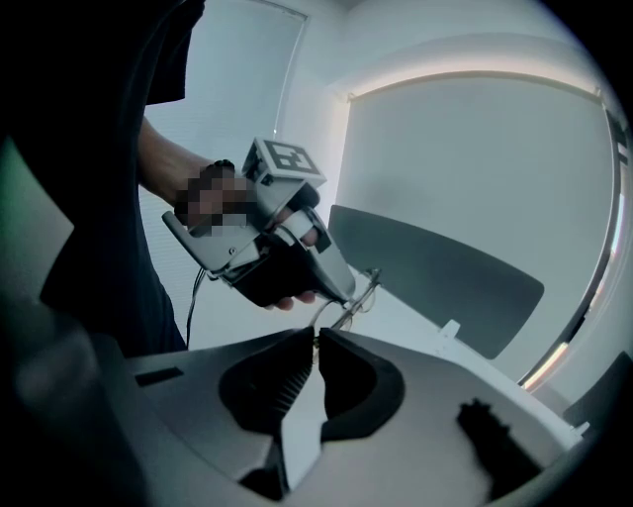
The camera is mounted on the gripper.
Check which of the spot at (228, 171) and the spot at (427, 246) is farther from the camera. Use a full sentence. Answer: For the spot at (228, 171) versus the spot at (427, 246), the deeper object is the spot at (427, 246).
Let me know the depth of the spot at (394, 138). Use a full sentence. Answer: The estimated depth of the spot at (394, 138) from the camera is 0.571 m.
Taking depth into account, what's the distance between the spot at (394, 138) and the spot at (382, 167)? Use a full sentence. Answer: The vector from the spot at (394, 138) to the spot at (382, 167) has a length of 0.161 m.
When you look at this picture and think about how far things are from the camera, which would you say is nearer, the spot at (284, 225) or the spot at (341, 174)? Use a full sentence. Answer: The spot at (284, 225) and the spot at (341, 174) differ in depth, and the closer of them is the spot at (284, 225).
